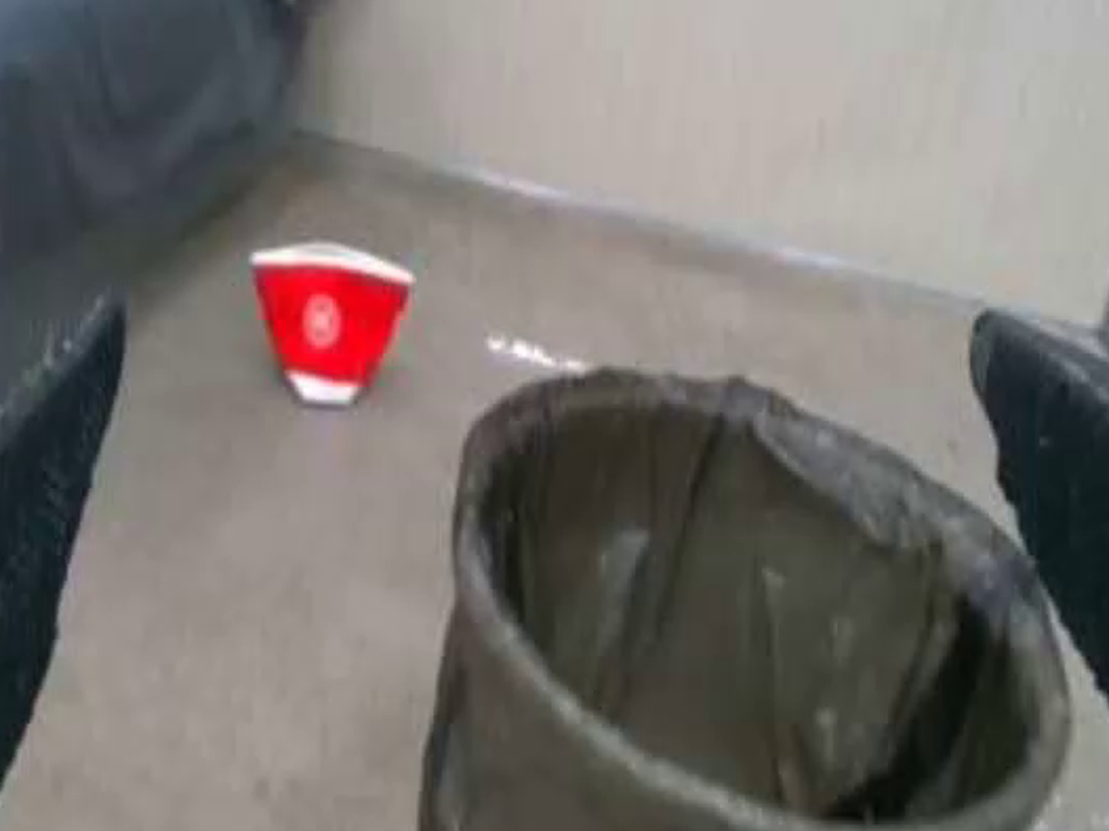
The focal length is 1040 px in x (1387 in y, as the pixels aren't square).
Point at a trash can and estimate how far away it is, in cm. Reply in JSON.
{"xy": [752, 718], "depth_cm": 55.9}
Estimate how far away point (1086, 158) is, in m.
1.42
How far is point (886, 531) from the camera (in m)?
0.50
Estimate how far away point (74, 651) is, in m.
0.72
